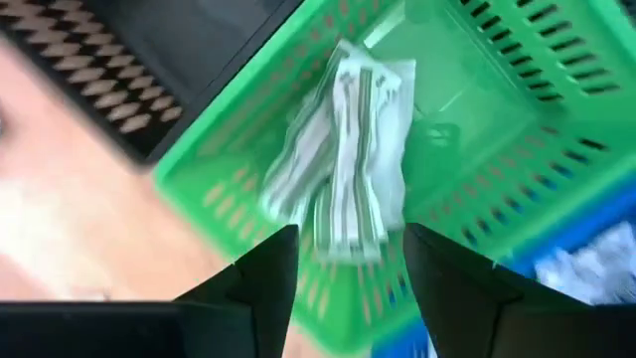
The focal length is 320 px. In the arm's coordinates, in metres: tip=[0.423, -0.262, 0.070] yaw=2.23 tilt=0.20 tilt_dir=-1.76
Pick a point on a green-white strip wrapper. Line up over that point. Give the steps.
Green-white strip wrapper: at (347, 170)
Where the gripper would land: (354, 205)
Offset right in the picture ≈ -0.004 m
Offset up in the picture ≈ 0.017 m
Picture right, in the arm's axes = (cos(yaw), sin(yaw)) = (cos(2.23), sin(2.23)) = (-0.612, 0.790)
Picture up, in the arm's axes = (-sin(yaw), cos(yaw)) = (-0.790, -0.612)
Move = offset right × picture right + offset up × picture up = -0.004 × (-0.612, 0.790) + 0.017 × (-0.790, -0.612) = (-0.011, -0.014) m
New position = tip + move = (0.423, -0.262) + (-0.011, -0.014) = (0.412, -0.276) m
Distance to move = √((-0.011)² + (-0.014)²) = 0.018 m
Lined up to begin with (within 0.02 m)? 0.018 < 0.02, so yes
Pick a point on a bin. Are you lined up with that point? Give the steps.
Bin: at (477, 118)
Where the gripper would land: (354, 205)
Offset right in the picture ≈ 0.058 m
Offset up in the picture ≈ 0.039 m
Picture right, in the arm's axes = (cos(yaw), sin(yaw)) = (cos(2.23), sin(2.23)) = (-0.612, 0.790)
Picture up, in the arm's axes = (-sin(yaw), cos(yaw)) = (-0.790, -0.612)
Move = offset right × picture right + offset up × picture up = 0.058 × (-0.612, 0.790) + 0.039 × (-0.790, -0.612) = (-0.066, 0.022) m
New position = tip + move = (0.423, -0.262) + (-0.066, 0.022) = (0.357, -0.240) m
Distance to move = √((-0.066)² + 0.022²) = 0.070 m
Lined up (within 0.02 m)? 0.070 ≥ 0.02, so no
